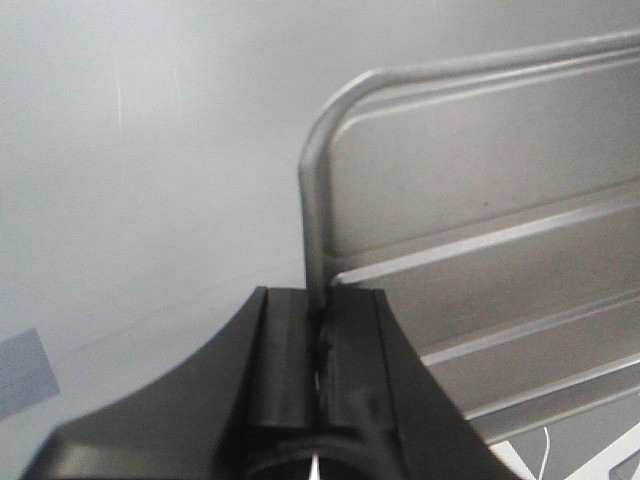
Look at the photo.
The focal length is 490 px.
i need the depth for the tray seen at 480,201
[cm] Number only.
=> 14.3
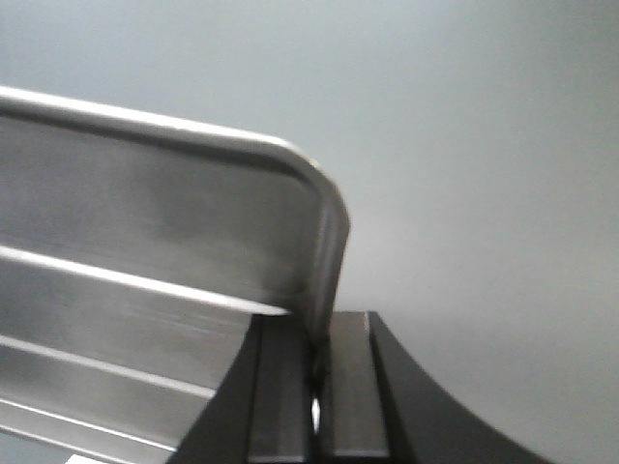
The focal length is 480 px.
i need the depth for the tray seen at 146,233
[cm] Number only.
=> 11.7
